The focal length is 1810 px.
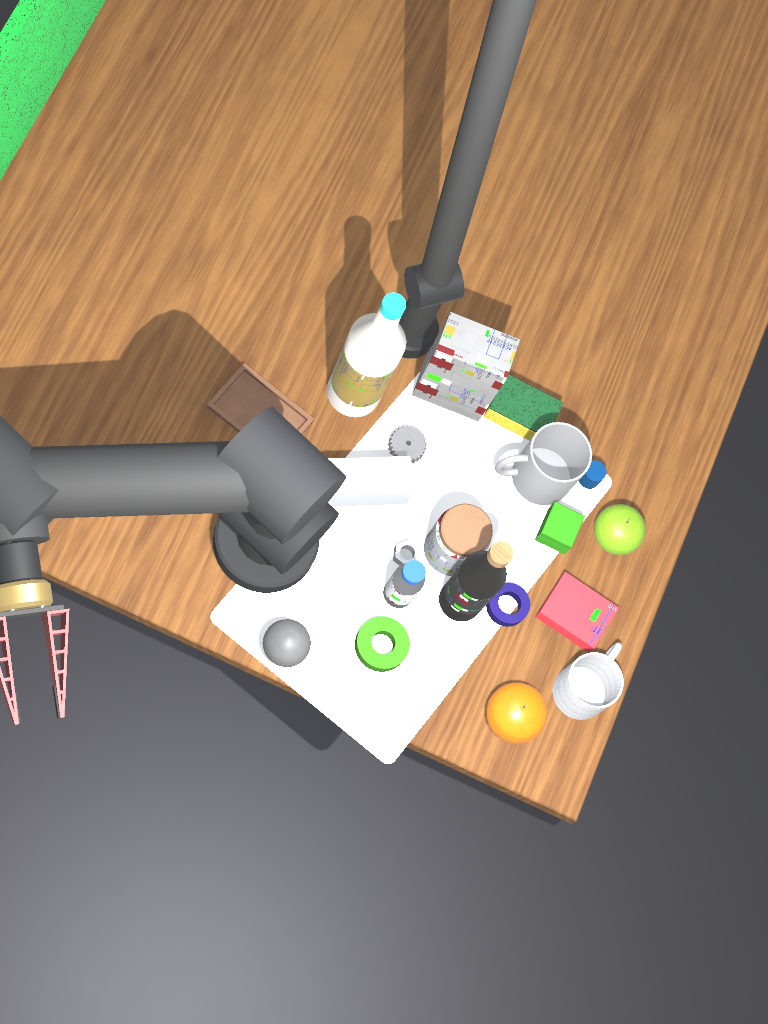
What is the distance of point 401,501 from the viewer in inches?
97.65

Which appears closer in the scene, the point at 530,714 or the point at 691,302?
the point at 530,714

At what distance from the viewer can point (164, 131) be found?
2599 mm

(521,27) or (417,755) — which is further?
(417,755)

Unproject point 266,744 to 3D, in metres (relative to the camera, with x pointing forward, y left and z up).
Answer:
(3.259, 0.211, -0.418)

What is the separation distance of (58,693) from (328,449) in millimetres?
619

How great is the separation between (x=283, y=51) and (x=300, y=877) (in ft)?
4.672

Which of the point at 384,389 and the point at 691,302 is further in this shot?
the point at 691,302

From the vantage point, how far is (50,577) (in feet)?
7.826

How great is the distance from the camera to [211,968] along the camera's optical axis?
312.4 centimetres

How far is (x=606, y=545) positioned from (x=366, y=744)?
432 millimetres

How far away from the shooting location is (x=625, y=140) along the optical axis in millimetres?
2737

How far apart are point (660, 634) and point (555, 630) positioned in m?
1.031

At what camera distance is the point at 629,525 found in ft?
8.120

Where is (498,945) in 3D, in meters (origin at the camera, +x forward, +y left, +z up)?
(3.226, -0.204, -0.771)

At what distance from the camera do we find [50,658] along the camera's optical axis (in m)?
2.045

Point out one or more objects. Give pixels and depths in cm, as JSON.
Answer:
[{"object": "jar", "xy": [457, 537], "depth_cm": 238.3}, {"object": "block", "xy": [560, 528], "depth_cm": 248.3}]

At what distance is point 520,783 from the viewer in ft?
7.889
